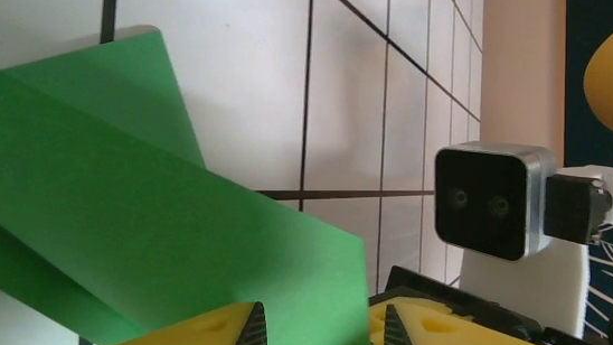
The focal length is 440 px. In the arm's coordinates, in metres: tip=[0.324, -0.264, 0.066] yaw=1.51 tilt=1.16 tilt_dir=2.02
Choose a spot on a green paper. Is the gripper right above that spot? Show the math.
Green paper: pixel (166, 240)
Spot straight below the gripper: (241, 307)
Gap right in the picture ≈ -0.013 m
Gap up in the picture ≈ 0.016 m
Picture right, in the arm's axes = (cos(yaw), sin(yaw)) = (cos(1.51), sin(1.51)) = (0.061, 0.998)
Picture up, in the arm's axes = (-sin(yaw), cos(yaw)) = (-0.998, 0.061)
Move = gap right * picture right + gap up * picture up = -0.013 * (0.061, 0.998) + 0.016 * (-0.998, 0.061) = (-0.017, -0.012) m
New position = tip + move = (0.324, -0.264) + (-0.017, -0.012) = (0.307, -0.276) m
Distance to move = sqrt((-0.017)^2 + (-0.012)^2) = 0.021 m
Lined up (within 0.02 m)? 0.021 >= 0.02, so no
